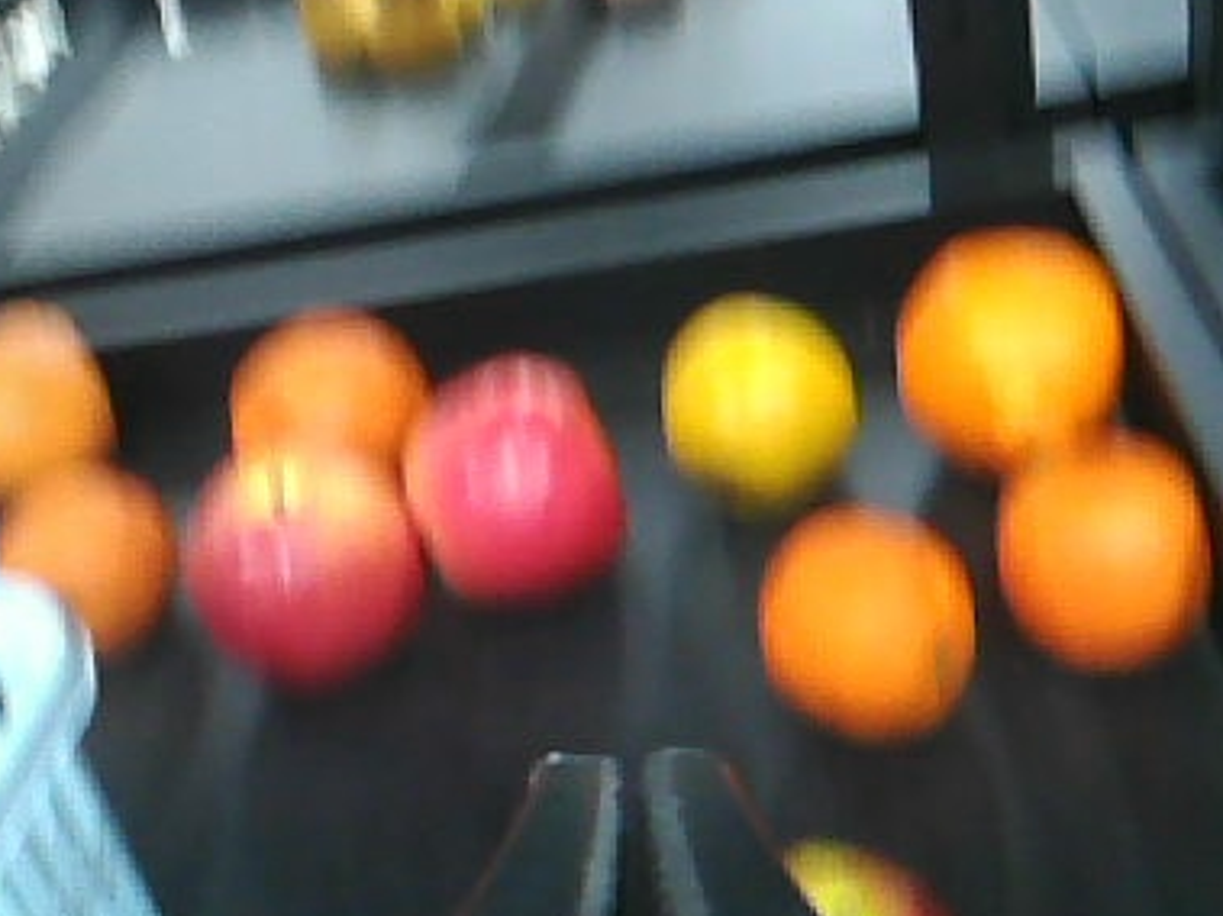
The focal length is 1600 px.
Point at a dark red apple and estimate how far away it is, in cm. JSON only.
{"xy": [514, 491], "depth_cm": 62.8}
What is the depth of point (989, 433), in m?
0.647
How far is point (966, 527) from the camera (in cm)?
66.2
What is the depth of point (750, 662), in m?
0.620
